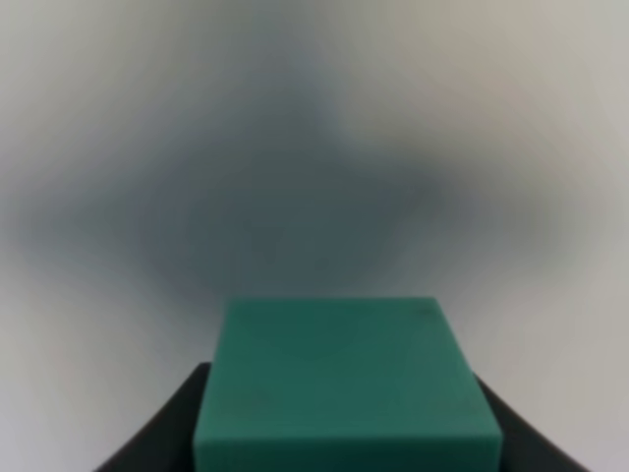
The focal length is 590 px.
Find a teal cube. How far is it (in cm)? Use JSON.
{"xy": [344, 378], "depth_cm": 9.5}
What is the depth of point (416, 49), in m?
0.13
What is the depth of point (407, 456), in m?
0.09
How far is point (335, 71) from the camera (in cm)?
12.6
